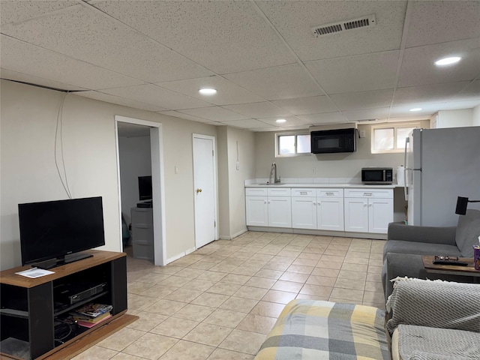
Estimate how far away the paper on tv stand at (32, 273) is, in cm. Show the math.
Edges: (15, 273), (54, 272)
Actual span: about 30.2 cm
Span in pixels = sqrt((54 - 15)^2 + (273 - 272)^2) = 39 px
Focal length: about 320 px
Depth = focal length * actual span / span in pixels = 320 * 30.2 / 39 = 247.8 cm
